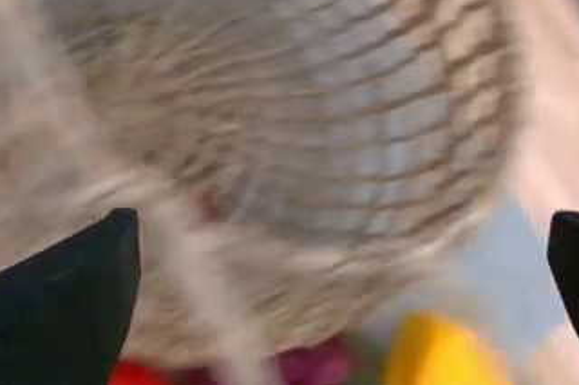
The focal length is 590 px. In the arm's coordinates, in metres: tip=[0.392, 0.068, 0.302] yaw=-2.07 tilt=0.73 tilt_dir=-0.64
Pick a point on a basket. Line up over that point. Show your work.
Basket: at (266, 56)
Going straight down, the gripper lands at: (259, 319)
Offset right in the picture ≈ 0.000 m
Offset up in the picture ≈ 0.195 m
Picture right, in the arm's axes = (cos(yaw), sin(yaw)) = (cos(-2.07), sin(-2.07)) = (-0.479, -0.878)
Picture up, in the arm's axes = (-sin(yaw), cos(yaw)) = (0.878, -0.479)
Move = offset right * picture right + offset up * picture up = 0.000 * (-0.479, -0.878) + 0.195 * (0.878, -0.479) = (0.171, -0.093) m
Goal = tip + move = (0.392, 0.068) + (0.171, -0.093) = (0.563, -0.025) m
Distance to move = sqrt(0.171^2 + (-0.093)^2) = 0.195 m
Lined up to begin with (within 0.02 m)? 0.195 >= 0.02, so no
